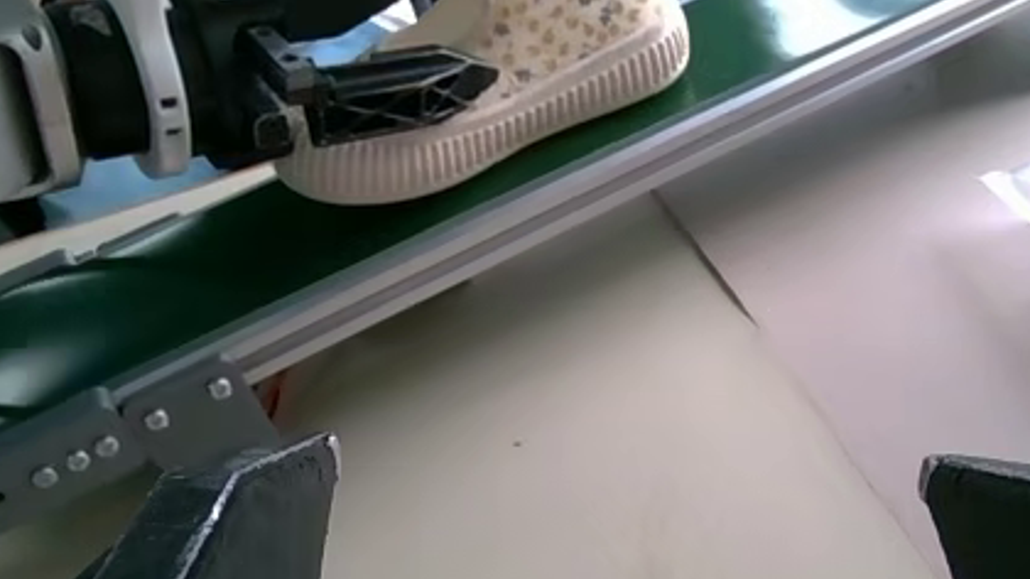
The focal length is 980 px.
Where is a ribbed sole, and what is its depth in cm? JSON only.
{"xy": [405, 168], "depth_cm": 34.0}
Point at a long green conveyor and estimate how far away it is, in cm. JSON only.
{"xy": [62, 364], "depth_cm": 32.5}
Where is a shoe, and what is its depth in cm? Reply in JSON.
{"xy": [567, 8], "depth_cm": 35.0}
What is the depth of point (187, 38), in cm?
29.7
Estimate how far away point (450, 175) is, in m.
0.352
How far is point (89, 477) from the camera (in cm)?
31.2
